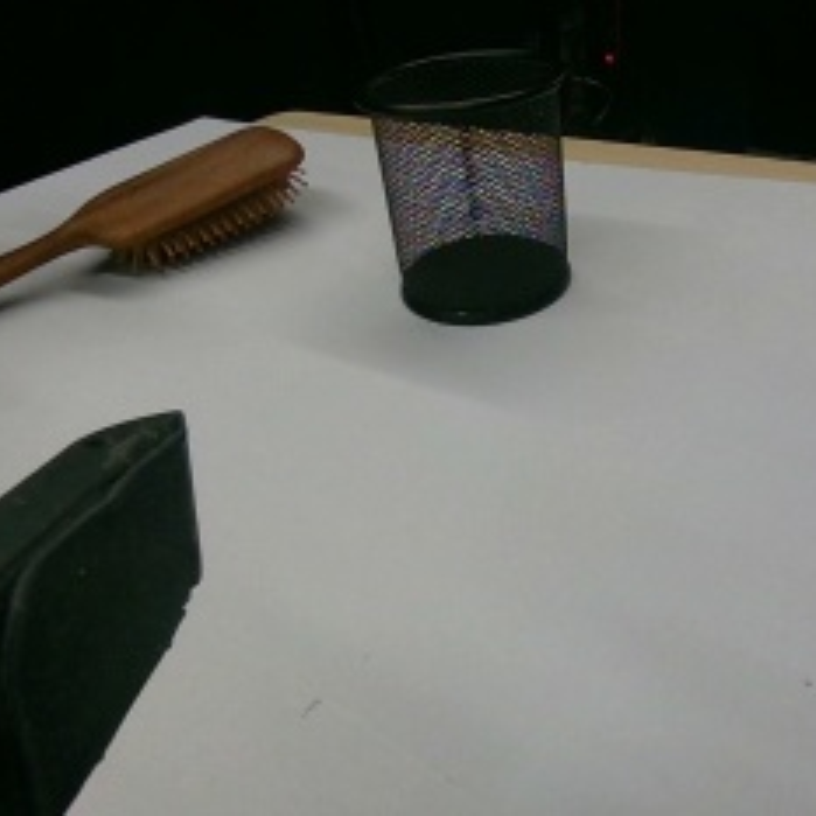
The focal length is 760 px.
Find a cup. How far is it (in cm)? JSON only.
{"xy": [464, 106], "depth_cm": 28.5}
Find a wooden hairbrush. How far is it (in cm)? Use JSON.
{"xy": [162, 215], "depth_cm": 41.0}
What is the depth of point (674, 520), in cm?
23.4
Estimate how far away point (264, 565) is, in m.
0.238
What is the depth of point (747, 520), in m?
0.230
